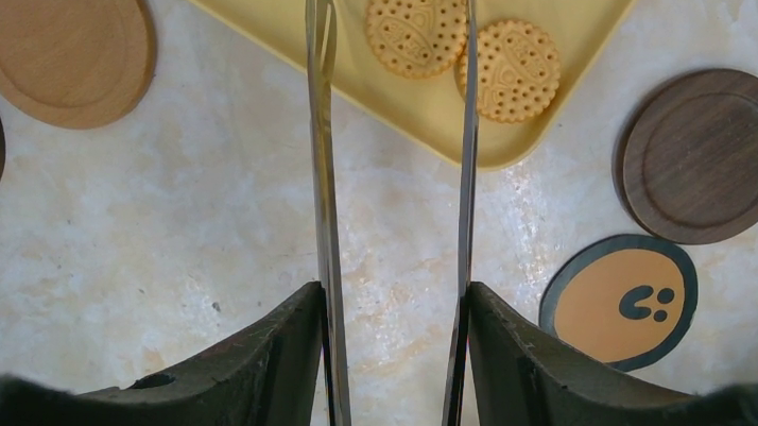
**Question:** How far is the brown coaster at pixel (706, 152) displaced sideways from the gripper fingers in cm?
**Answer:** right: 15.7 cm

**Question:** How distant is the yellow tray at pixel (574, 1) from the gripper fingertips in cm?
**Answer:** 16.9 cm

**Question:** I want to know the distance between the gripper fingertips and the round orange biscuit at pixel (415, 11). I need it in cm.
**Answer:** 13.7 cm

